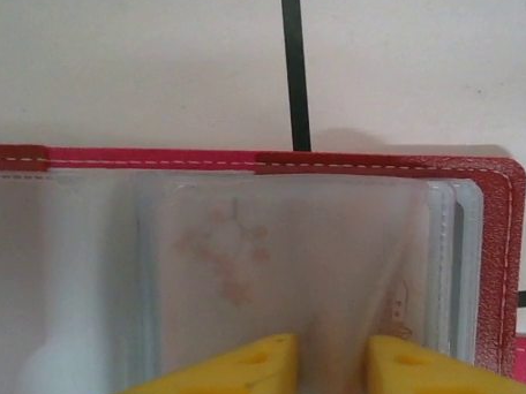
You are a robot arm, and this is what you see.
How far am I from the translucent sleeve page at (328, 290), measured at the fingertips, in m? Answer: 0.014 metres away.
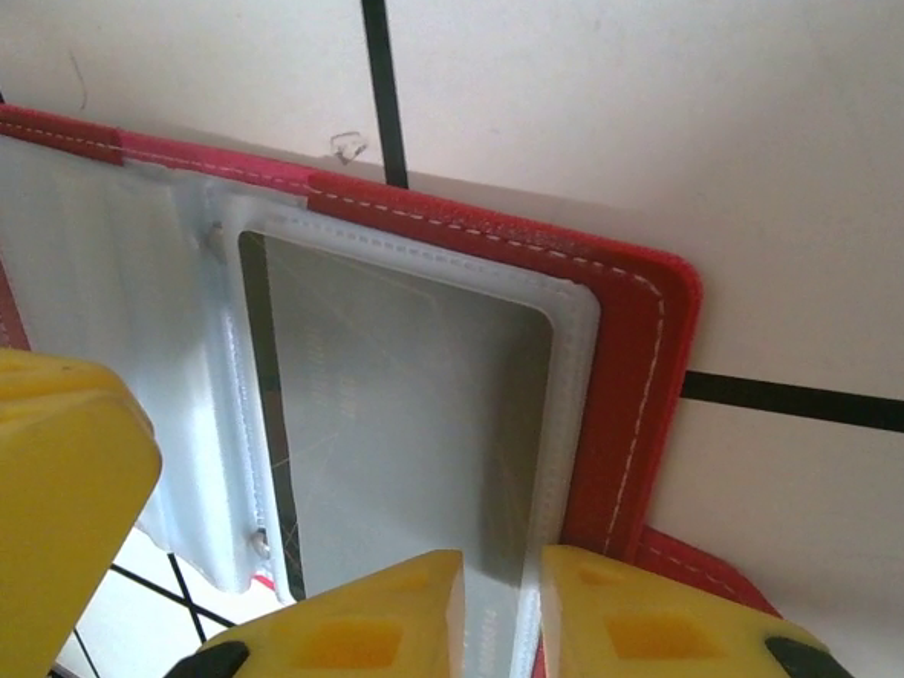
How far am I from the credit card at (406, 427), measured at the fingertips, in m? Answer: 0.028 metres away.
